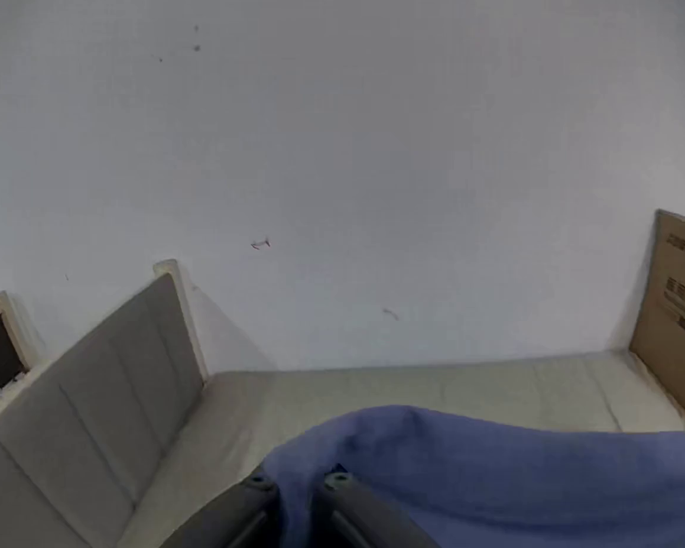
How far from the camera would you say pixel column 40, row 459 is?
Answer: Approximately 310 mm.
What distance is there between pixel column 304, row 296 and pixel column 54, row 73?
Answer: Approximately 1070 mm.
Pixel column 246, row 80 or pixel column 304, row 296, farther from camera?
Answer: Pixel column 304, row 296.
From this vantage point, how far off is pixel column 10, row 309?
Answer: Approximately 897 mm.
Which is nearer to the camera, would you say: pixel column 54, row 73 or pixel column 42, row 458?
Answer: Pixel column 42, row 458.
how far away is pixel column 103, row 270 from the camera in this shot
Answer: Approximately 885 mm.
